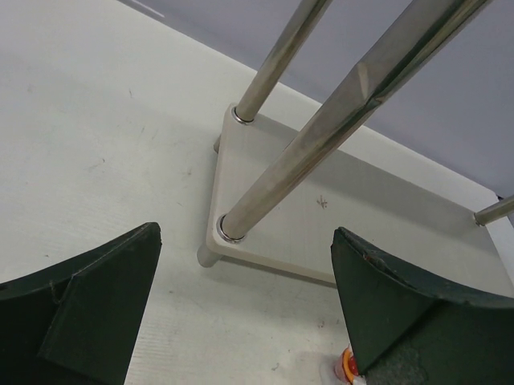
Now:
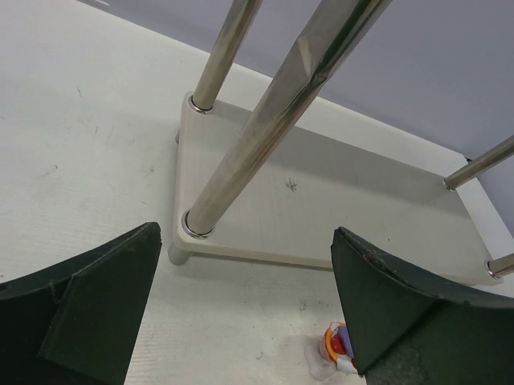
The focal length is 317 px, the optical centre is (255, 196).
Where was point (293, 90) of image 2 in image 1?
[347, 110]
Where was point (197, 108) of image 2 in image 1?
[239, 119]
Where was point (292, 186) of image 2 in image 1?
[323, 203]
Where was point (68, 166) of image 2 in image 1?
[114, 161]
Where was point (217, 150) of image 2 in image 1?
[254, 160]
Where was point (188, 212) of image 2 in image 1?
[224, 216]
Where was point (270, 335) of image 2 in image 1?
[287, 348]
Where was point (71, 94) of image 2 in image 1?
[124, 95]
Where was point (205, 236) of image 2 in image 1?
[237, 241]
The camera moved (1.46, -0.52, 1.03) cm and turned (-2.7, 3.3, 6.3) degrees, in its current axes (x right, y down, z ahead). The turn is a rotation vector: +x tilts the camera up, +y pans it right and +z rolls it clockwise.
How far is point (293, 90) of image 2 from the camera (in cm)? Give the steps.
Same point in image 1: (347, 110)
Lens distortion: small
Corrected for the turn = (347, 110) rotated by (2.7, -3.3, -6.3) degrees = (318, 86)
Parallax in x = 318 - 293 = 25 px
Pixels from centre = 318 - 255 = 63 px
Depth = (focal length * move right - pixels from centre * move ahead) / parallax = (317 * 1.46 - 63 * 1.03) / 25 = (462.82 - 64.89) / 25 = 397.93 / 25 = 15.9 cm
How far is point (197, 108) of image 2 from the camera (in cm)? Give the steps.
Same point in image 1: (239, 119)
Lens distortion: small
Corrected for the turn = (239, 119) rotated by (2.7, -3.3, -6.3) degrees = (211, 106)
Parallax in x = 211 - 197 = 14 px
Pixels from centre = 211 - 255 = -44 px
Depth = (focal length * move right - pixels from centre * move ahead) / parallax = (317 * 1.46 - (-44) * 1.03) / 14 = (462.82 - (-45.32)) / 14 = 508.14 / 14 = 36.3 cm
